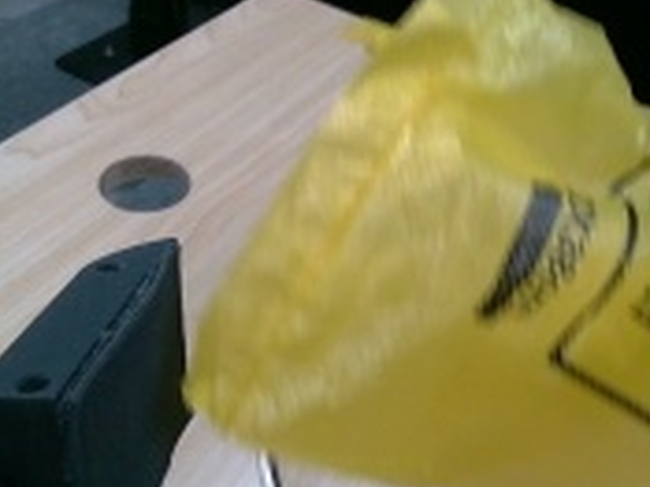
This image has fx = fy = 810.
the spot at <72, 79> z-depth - 165.6 centimetres
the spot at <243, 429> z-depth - 12.6 centimetres
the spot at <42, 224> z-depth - 41.4 centimetres
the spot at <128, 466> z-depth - 8.2 centimetres
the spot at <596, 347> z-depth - 13.1 centimetres
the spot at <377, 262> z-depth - 12.4 centimetres
